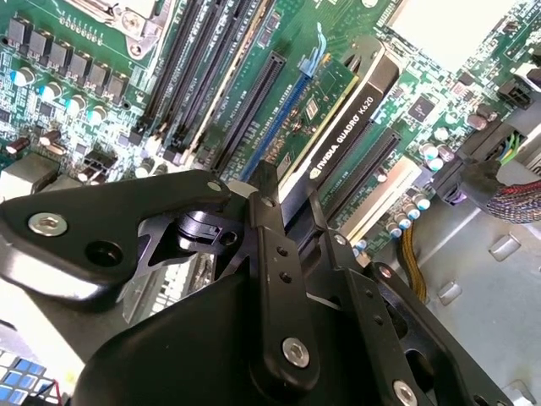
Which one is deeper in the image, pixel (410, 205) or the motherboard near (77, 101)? pixel (410, 205)
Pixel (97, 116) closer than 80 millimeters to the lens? No.
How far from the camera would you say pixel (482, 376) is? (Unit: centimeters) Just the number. 8.6
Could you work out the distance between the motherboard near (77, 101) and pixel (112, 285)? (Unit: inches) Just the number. 6.3
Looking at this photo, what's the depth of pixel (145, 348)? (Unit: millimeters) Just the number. 57
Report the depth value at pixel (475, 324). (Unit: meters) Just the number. 0.168
